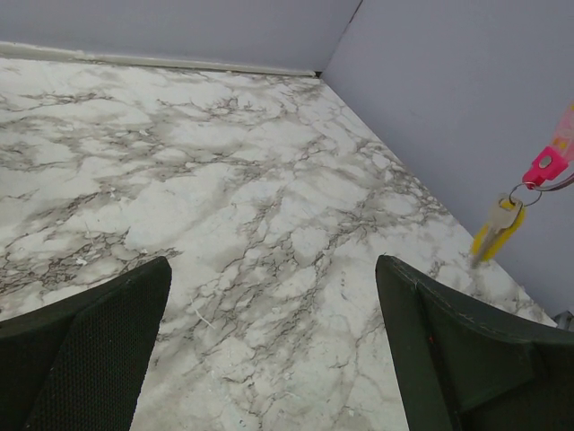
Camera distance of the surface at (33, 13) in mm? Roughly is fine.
Approximately 446 mm
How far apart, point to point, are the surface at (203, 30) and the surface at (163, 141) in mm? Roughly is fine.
Approximately 274 mm
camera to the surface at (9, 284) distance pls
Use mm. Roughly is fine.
Approximately 275 mm
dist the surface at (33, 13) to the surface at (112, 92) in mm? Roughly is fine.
Approximately 129 mm
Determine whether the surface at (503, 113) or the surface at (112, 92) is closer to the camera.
The surface at (112, 92)
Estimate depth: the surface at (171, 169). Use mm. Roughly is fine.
Approximately 434 mm
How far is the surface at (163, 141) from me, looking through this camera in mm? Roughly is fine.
Approximately 459 mm
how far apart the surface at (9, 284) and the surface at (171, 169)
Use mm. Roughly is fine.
Approximately 209 mm
